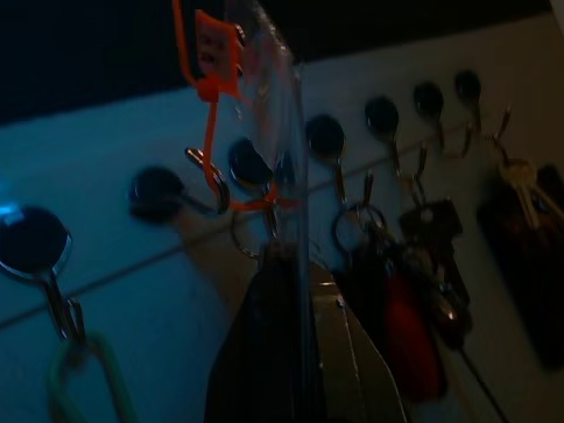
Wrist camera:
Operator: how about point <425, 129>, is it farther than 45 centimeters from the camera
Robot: no
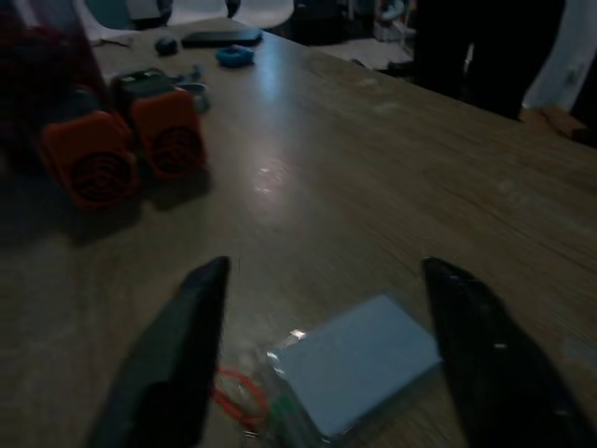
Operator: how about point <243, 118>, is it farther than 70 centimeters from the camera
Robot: no
